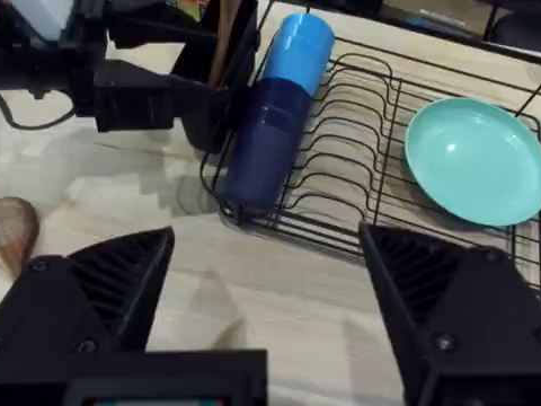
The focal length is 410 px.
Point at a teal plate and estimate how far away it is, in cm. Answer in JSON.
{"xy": [477, 159], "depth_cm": 51.3}
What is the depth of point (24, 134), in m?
0.51
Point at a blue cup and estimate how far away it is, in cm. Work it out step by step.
Pixel: (302, 45)
Edges: (272, 40), (327, 61)
Span in pixels = √((327 - 272)² + (61 - 40)²) = 59 px
Actual span ≈ 7.0 cm
Depth = focal length · actual span / span in pixels = 410 · 7.0 / 59 = 48.6 cm
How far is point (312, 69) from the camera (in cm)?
48.0
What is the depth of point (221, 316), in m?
0.43
